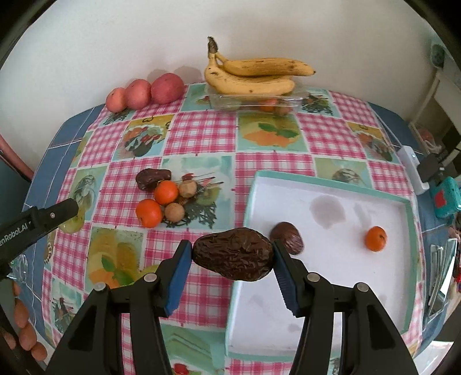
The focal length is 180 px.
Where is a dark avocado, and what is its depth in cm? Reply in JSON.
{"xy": [232, 254], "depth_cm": 10.1}
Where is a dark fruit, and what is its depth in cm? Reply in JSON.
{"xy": [288, 238], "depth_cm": 18.9}
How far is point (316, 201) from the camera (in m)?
0.23
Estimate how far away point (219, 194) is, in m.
0.25
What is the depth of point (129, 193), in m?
0.26
